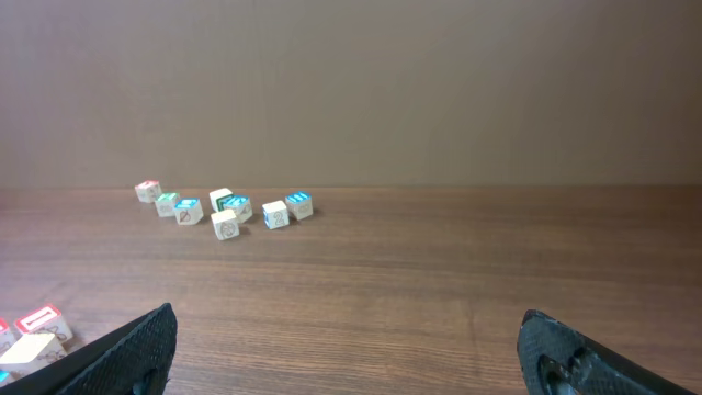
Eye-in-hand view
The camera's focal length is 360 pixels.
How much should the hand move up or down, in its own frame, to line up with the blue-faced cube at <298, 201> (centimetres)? 15.6 centimetres down
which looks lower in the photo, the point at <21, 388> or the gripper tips the point at <21, 388>
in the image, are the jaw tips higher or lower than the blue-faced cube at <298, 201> lower
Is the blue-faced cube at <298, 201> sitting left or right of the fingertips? left
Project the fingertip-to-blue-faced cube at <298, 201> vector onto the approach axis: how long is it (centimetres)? 41.0 centimetres
